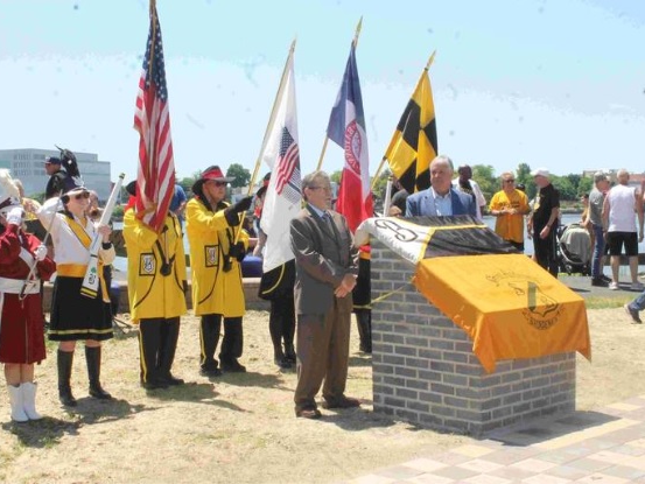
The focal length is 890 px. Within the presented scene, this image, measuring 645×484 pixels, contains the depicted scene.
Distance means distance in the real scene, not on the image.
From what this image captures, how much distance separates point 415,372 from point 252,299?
690 cm

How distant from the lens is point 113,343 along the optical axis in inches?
420

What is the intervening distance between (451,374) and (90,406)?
3.11 meters

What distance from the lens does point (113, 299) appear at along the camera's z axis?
12145mm

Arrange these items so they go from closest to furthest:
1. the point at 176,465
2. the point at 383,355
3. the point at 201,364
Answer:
the point at 176,465
the point at 383,355
the point at 201,364

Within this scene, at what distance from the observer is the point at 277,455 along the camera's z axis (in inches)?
235

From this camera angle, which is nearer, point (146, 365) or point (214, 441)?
point (214, 441)

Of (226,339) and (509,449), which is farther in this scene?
(226,339)

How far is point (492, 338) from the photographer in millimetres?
6098

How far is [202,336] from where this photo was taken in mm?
8809

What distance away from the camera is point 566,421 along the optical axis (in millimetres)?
6729

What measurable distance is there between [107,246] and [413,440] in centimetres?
327

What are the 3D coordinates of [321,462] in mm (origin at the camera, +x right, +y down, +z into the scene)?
(-8, 1435, 5821)

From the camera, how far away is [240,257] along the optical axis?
8.77 metres

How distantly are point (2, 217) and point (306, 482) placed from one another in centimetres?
330

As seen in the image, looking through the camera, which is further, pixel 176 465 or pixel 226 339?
pixel 226 339

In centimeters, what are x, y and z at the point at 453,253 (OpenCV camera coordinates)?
(98, 9, 669)

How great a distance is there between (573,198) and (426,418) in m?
29.5

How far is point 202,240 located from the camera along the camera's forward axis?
860 centimetres

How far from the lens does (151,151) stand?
8.16 meters

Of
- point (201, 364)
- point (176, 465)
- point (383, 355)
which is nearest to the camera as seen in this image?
point (176, 465)

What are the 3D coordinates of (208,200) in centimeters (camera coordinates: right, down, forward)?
(-109, -40, 853)

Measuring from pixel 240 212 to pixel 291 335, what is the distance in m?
1.85
